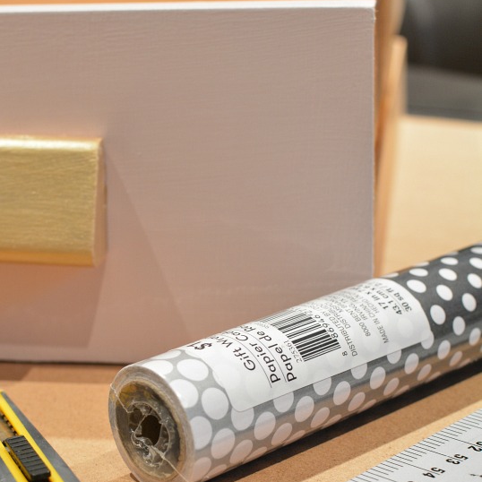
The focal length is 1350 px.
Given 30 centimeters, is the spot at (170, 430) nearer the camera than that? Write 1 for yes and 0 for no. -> 0
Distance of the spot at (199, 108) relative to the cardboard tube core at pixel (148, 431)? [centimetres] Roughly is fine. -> 14 centimeters
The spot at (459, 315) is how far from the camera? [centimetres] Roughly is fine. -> 53 centimeters
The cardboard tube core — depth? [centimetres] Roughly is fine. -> 48 centimeters
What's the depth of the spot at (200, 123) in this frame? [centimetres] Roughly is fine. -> 54 centimeters
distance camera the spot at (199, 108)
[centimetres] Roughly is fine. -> 54 centimeters
